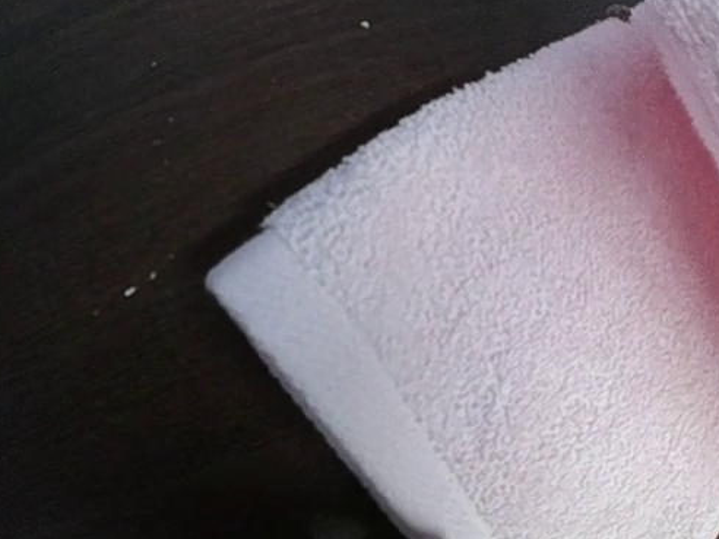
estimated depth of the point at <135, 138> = 9.6 cm
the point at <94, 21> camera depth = 9.7 cm
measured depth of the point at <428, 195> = 10.2 cm
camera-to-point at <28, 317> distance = 8.6 cm
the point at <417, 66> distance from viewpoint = 11.5 cm
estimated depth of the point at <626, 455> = 10.3 cm
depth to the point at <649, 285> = 11.2 cm
